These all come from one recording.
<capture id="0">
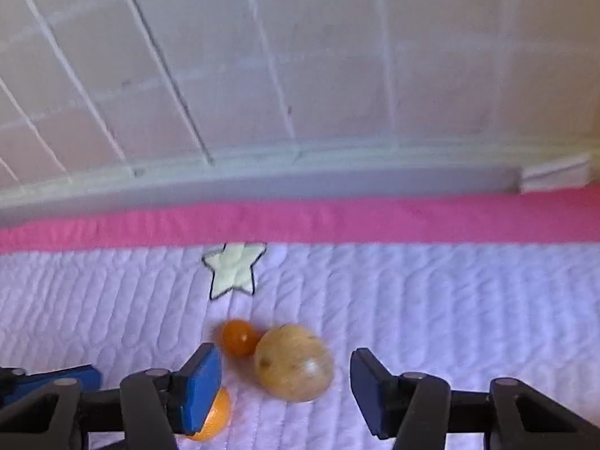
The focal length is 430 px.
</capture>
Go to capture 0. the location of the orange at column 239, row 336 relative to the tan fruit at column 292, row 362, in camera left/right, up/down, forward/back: 3 centimetres to the left, 1 centimetre up and 4 centimetres forward
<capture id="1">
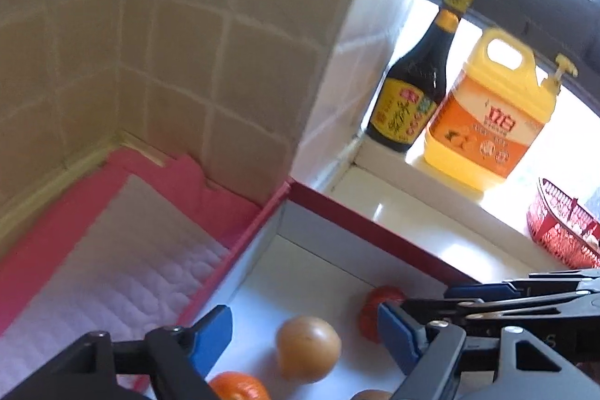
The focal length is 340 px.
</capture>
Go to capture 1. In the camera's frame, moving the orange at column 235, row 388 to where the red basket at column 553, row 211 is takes 38 centimetres to the right, 12 centimetres up and 20 centimetres forward.
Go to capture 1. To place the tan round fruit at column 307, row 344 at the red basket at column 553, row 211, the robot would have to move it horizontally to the right in the image.
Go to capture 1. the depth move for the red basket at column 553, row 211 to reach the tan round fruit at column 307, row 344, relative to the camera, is closer
